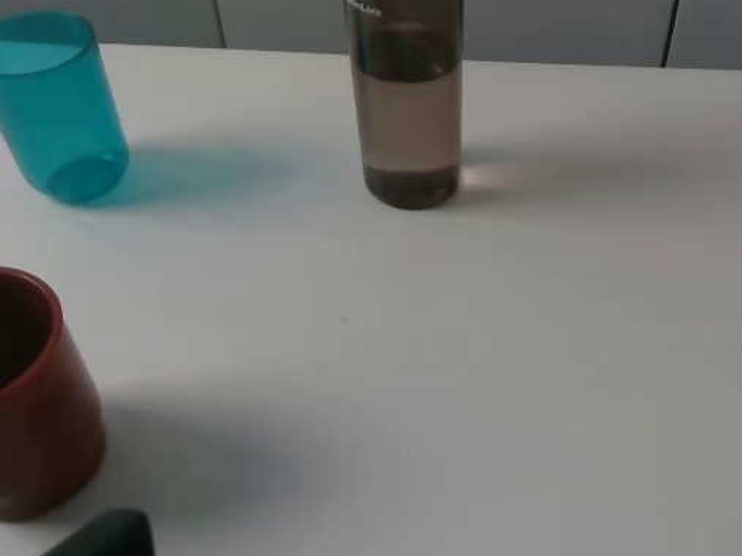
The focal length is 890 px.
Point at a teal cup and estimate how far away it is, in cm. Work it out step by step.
Location: (59, 106)
Edge pixels: (27, 12), (82, 203)
Apparent size = sqrt((82 - 27)**2 + (203 - 12)**2) = 199 px
Real size ~ 11.1 cm
Distance = focal length * real size / apparent size = 890 * 11.1 / 199 = 49.6 cm
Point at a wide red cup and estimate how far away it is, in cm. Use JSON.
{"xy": [37, 395], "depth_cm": 35.0}
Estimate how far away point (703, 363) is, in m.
0.469
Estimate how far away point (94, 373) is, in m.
0.451
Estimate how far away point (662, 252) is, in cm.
52.7
